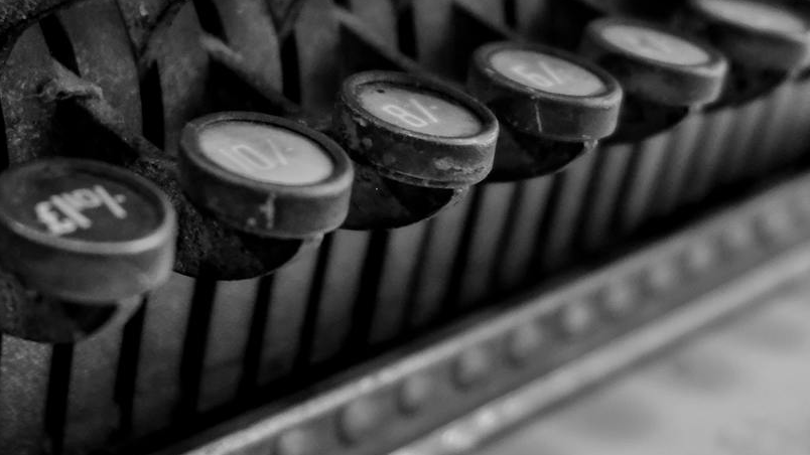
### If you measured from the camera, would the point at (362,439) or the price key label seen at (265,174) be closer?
the price key label seen at (265,174)

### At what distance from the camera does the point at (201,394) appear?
about 0.377 metres

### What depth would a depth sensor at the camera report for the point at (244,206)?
about 0.290 metres

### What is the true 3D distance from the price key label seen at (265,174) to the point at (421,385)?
about 0.122 metres

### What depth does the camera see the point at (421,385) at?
about 0.408 metres

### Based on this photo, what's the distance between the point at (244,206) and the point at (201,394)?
about 0.094 metres

